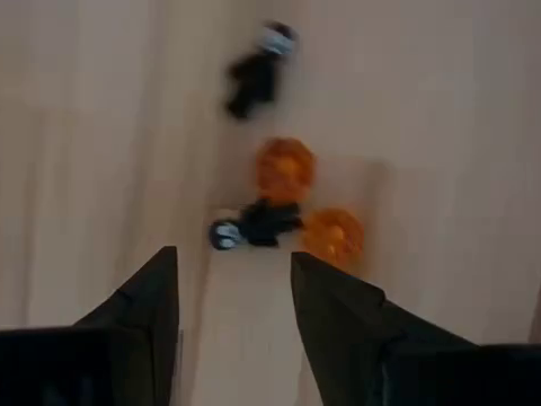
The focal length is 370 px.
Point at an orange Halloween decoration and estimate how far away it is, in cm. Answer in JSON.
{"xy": [285, 158], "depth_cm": 14.1}
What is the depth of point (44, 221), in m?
0.14
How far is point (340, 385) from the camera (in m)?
0.07
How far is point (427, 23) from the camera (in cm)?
13.9
